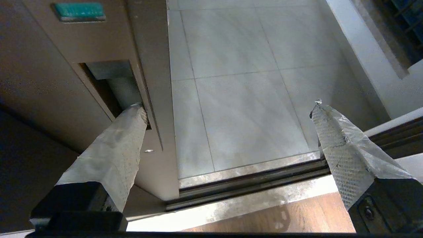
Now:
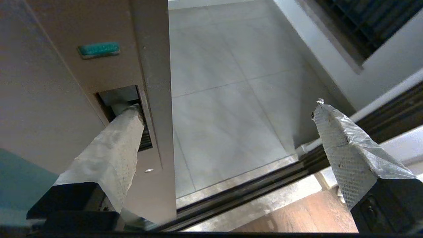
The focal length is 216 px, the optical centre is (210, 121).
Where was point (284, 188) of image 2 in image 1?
[302, 183]
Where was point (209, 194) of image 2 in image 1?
[227, 176]
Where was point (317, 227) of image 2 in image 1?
[329, 225]
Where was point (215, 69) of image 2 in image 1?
[249, 54]
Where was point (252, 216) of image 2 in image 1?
[266, 204]
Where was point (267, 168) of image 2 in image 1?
[287, 160]
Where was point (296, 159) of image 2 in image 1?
[318, 156]
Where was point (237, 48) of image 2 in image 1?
[273, 35]
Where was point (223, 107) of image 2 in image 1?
[251, 94]
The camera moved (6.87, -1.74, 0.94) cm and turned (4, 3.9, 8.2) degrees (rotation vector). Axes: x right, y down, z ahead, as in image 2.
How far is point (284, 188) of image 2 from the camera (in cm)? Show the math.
Match in image 1: (302, 183)
Lens distortion: small
Without the rotation = (302, 183) rotated by (-4, -3.9, -8.2) degrees = (296, 185)
Shift in x = 296 − 284 = 12 px
Pixels from centre = 296 − 210 = 86 px
Depth = (focal length × move right − pixels from centre × move ahead) ÷ shift = (216 × 6.87 − 86 × 0.94) ÷ 12 = (1483.92 − 80.84) ÷ 12 = 1403.08 ÷ 12 = 116.9 cm
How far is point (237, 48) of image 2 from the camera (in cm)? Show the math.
Match in image 1: (273, 35)
Lens distortion: small
Without the rotation = (273, 35) rotated by (-4, -3.9, -8.2) degrees = (245, 46)
Shift in x = 245 − 237 = 8 px, too small to triangulate
Estimated depth ≈ 171.4 cm
